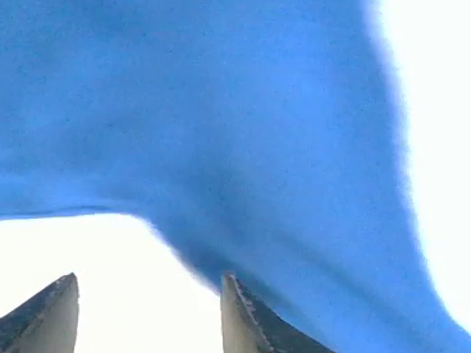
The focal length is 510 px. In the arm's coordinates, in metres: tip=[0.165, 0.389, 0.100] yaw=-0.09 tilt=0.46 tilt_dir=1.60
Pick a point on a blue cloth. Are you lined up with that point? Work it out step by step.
Blue cloth: pixel (174, 74)
Going straight down, the gripper lands at: (166, 201)
Error right in the picture ≈ 0.004 m
Error up in the picture ≈ 0.053 m
Picture right, in the arm's axes = (cos(yaw), sin(yaw)) = (cos(-0.09), sin(-0.09)) = (0.996, -0.090)
Picture up, in the arm's axes = (-sin(yaw), cos(yaw)) = (0.090, 0.996)
Move = error right · picture right + error up · picture up = 0.004 · (0.996, -0.090) + 0.053 · (0.090, 0.996) = (0.009, 0.052) m
New position = tip + move = (0.165, 0.389) + (0.009, 0.052) = (0.174, 0.441) m
Length of the move = √(0.009² + 0.052²) = 0.053 m
Lined up (within 0.02 m)? 0.053 ≥ 0.02, so no
